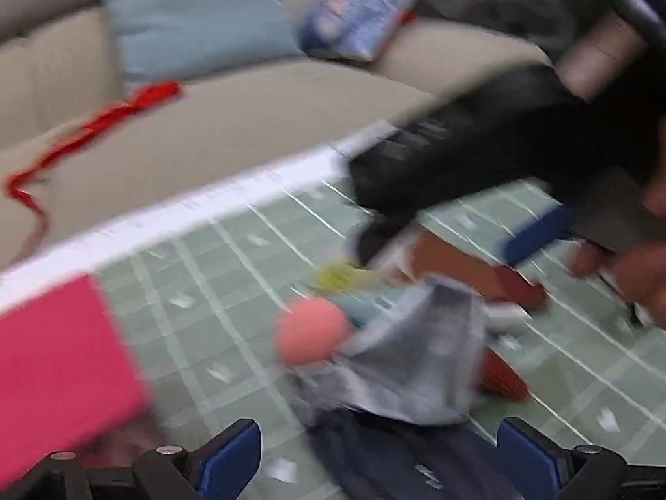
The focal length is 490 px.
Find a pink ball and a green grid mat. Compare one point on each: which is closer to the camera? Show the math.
Pink ball: at (308, 332), depth: about 30.6 cm
Green grid mat: at (221, 332), depth: about 36.3 cm
Depths: 30.6 < 36.3
Closer to the camera: pink ball
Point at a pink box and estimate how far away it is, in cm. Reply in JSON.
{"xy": [16, 384], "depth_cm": 16.9}
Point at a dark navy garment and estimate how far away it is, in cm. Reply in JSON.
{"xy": [416, 481], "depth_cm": 26.1}
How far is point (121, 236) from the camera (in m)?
0.48
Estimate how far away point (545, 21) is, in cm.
164.2
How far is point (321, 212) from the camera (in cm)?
49.7
